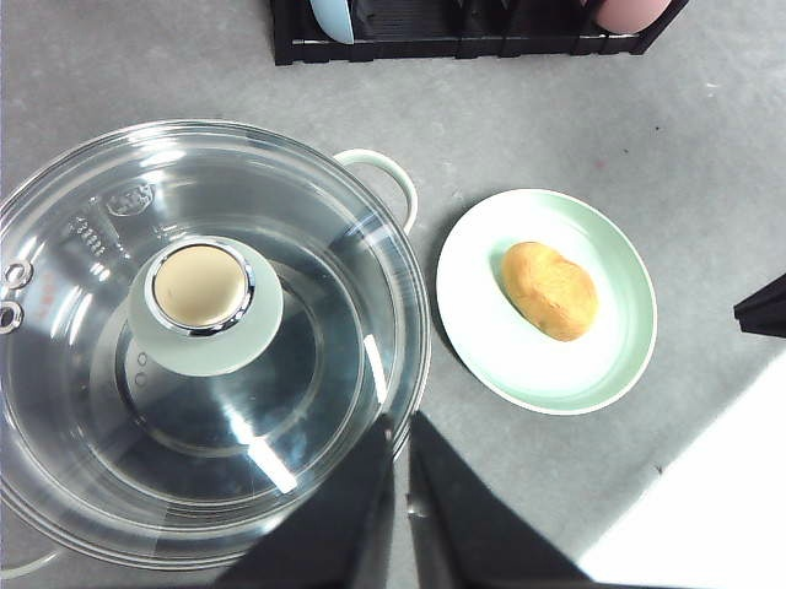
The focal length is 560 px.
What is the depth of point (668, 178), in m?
0.588
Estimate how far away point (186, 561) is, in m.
0.263
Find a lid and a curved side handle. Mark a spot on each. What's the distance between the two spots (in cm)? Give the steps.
Lid: pixel (214, 319), depth ≈ 24.8 cm
Curved side handle: pixel (356, 156), depth ≈ 36.8 cm
Difference in the image plane ≈ 11.5 cm
Depth difference = 36.8 − 24.8 = 12.0 cm
Straight-line distance = √(difference in the image plane² + depth difference²) = √(11.5² + 12.0²) = 16.6 cm
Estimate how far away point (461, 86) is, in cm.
56.6
